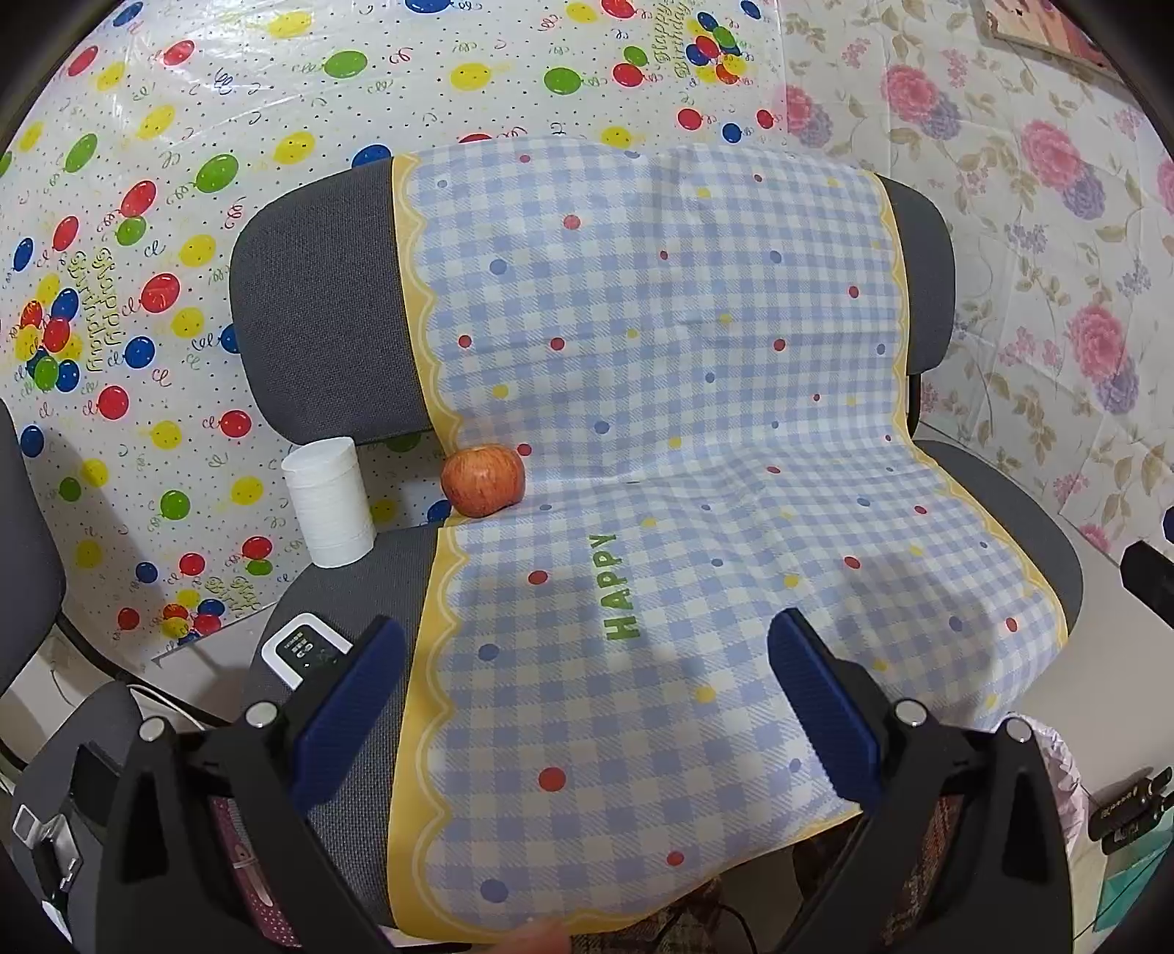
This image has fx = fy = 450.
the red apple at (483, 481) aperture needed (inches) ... 3.2
